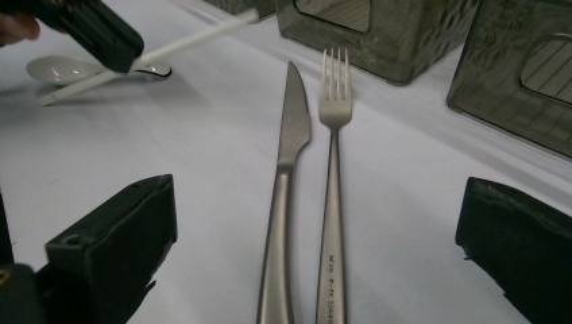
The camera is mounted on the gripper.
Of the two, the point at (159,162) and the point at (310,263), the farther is the point at (159,162).
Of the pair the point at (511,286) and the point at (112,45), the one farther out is the point at (112,45).
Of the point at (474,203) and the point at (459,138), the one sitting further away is the point at (459,138).
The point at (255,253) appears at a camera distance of 15 cm.
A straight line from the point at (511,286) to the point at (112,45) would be 23 cm long.
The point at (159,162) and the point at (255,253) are 10 cm apart.
